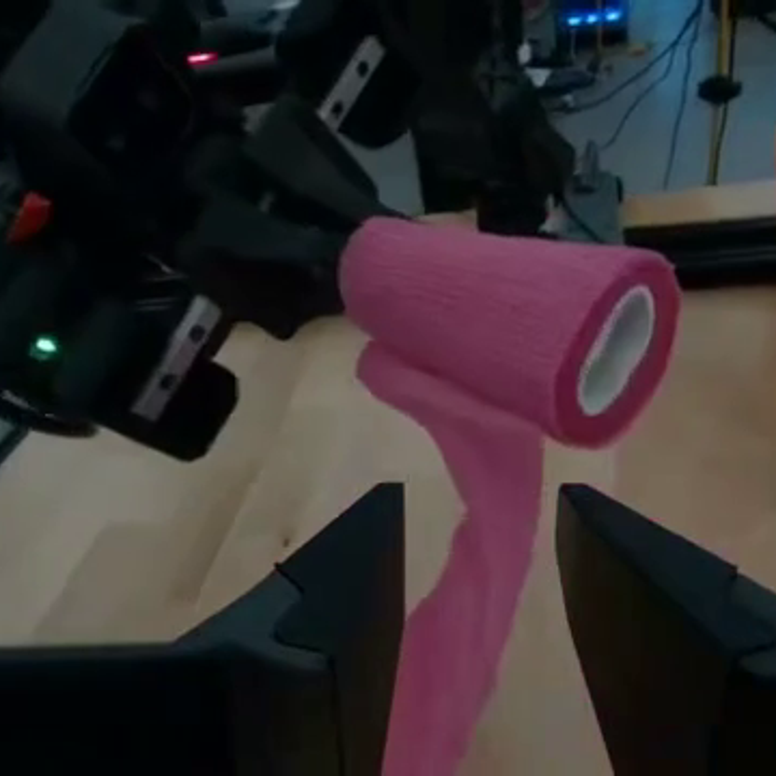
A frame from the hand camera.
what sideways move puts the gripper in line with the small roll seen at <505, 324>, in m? 0.008 m right, more or less.
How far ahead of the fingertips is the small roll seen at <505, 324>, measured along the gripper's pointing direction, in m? Estimated 0.043 m.
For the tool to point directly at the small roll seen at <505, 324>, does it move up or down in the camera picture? Go up to aim at the small roll seen at <505, 324>.
